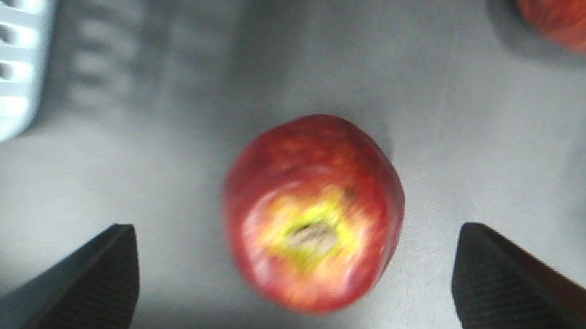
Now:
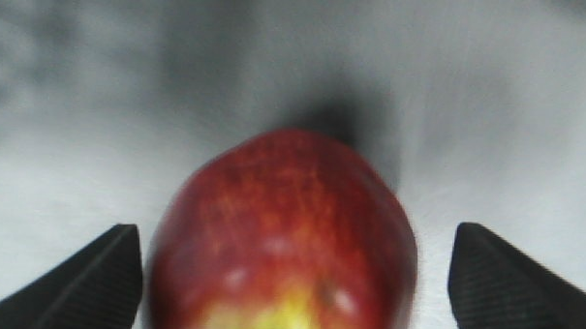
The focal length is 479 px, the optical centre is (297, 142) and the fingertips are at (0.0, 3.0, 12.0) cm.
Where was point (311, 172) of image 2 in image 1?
[341, 134]
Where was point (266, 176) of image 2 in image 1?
[313, 134]
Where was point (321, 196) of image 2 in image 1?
[348, 147]
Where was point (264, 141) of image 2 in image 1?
[309, 118]
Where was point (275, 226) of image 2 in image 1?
[320, 158]
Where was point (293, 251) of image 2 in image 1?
[332, 172]
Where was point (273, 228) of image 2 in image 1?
[319, 160]
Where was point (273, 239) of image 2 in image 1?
[319, 165]
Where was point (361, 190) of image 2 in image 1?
[370, 148]
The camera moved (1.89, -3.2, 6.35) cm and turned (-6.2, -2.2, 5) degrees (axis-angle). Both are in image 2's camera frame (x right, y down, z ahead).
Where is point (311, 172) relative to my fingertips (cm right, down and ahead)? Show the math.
Same point in image 1: (341, 134)
Lens distortion: small
Without the rotation = (341, 134) rotated by (6.2, 2.2, -5) degrees = (357, 77)
Disparity in y = 77 - 172 = -95 px
Pixels from centre = 77 - 142 = -65 px
Depth = (focal length × move down - pixels from centre × move ahead) / disparity = (479 × (-3.2) - (-65) × 6.35) / (-95) = (-1532.8 - (-412.75)) / (-95) = -1120.05 / (-95) = 11.8 cm
Right of the camera = (x - centre x) × depth / focal length = (311 - 297) × 11.8 / 479 = 0.3 cm
Down from the camera = (y - centre y) × depth / focal length = (172 - 142) × 11.8 / 479 = 0.7 cm
Offset = (right, down, depth) - fingertips = (0.3, 0.7, 11.8) - (0.0, 3.0, 12.0) = (0.3, -2.3, -0.2) cm
Between the fingers? no
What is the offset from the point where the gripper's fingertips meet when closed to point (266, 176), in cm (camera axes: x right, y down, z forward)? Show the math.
Same point in image 1: (313, 134)
Lens distortion: small
Without the rotation = (313, 134) rotated by (6.2, 2.2, -5) degrees = (329, 80)
Disparity in y = 80 - 176 = -96 px
Pixels from centre = 80 - 142 = -62 px
Depth = (focal length × move down - pixels from centre × move ahead) / disparity = (479 × (-3.2) - (-62) × 6.35) / (-96) = (-1532.8 - (-393.7)) / (-96) = -1139.1 / (-96) = 11.9 cm
Right of the camera = (x - centre x) × depth / focal length = (266 - 297) × 11.9 / 479 = -0.8 cm
Down from the camera = (y - centre y) × depth / focal length = (176 - 142) × 11.9 / 479 = 0.8 cm
Offset = (right, down, depth) - fingertips = (-0.8, 0.8, 11.9) - (0.0, 3.0, 12.0) = (-0.8, -2.2, -0.1) cm
Between the fingers? no
